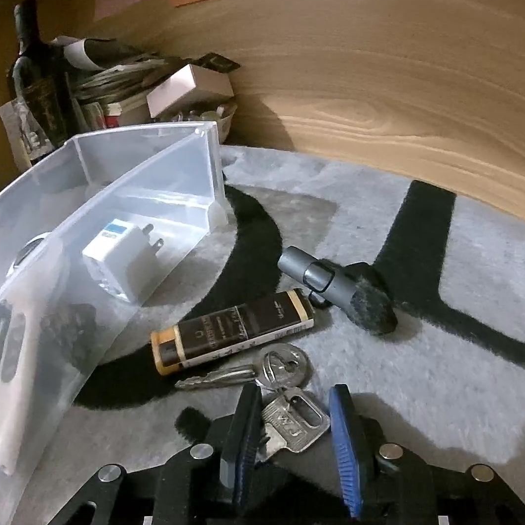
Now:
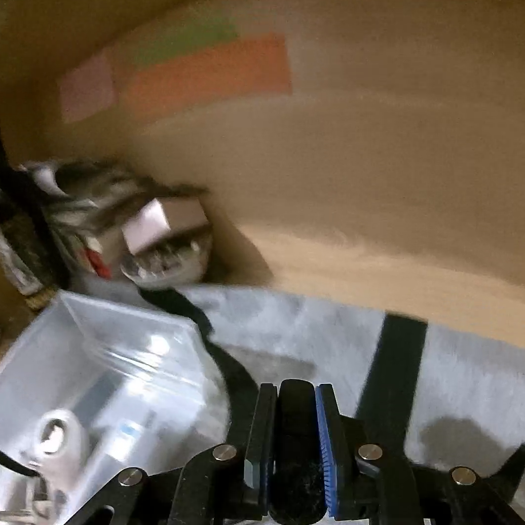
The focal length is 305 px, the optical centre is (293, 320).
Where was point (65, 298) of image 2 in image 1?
[75, 138]
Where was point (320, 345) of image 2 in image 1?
[344, 193]
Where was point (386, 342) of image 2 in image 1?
[414, 199]
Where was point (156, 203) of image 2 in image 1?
[185, 67]
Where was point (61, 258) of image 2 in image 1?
[78, 126]
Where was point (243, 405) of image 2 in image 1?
[256, 233]
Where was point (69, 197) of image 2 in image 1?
[97, 69]
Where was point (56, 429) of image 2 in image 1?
[36, 247]
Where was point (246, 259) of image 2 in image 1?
[269, 134]
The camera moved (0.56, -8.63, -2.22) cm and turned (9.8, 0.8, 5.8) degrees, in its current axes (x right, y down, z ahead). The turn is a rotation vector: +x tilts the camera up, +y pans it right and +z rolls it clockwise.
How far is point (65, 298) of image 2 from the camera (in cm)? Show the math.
Match in image 1: (75, 138)
Lens distortion: too large to triangulate
Depth by eye ~ 22.4 cm
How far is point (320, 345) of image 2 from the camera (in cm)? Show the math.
Match in image 1: (344, 193)
Lens distortion: too large to triangulate
Depth by eye ~ 26.1 cm
